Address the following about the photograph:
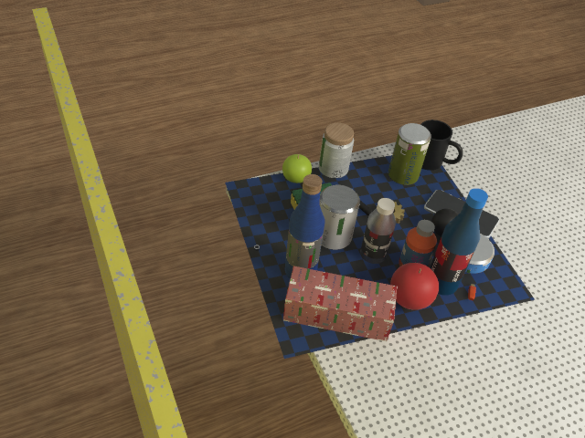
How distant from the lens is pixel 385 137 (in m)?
2.631

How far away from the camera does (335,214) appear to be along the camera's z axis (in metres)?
1.109

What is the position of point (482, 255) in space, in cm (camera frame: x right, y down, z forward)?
(35.5, 6.8, 115.6)

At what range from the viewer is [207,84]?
110.30 inches

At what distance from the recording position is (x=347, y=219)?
1120 mm

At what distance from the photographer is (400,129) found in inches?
49.48

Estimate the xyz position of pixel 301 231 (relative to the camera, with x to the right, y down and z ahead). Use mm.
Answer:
(15, 21, 1023)

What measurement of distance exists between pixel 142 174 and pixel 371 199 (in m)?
1.326

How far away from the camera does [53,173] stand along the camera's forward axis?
7.677 ft

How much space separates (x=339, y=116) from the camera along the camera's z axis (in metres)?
2.708

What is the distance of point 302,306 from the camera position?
1024 mm

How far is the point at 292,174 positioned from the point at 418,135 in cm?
26.7

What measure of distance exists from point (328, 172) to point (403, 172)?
15.7 cm

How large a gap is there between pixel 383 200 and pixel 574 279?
1.352 feet

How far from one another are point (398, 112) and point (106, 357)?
1.649 m

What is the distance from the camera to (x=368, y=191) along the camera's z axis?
1301mm

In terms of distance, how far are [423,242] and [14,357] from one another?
1332 mm

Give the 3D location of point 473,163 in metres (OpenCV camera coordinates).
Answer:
(0.407, -0.124, 1.386)
